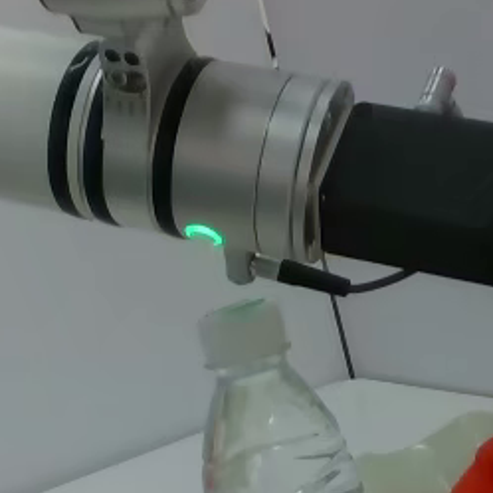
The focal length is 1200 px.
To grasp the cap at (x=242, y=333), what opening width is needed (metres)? 0.021 metres
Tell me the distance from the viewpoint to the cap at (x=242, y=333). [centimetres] 42.7 centimetres
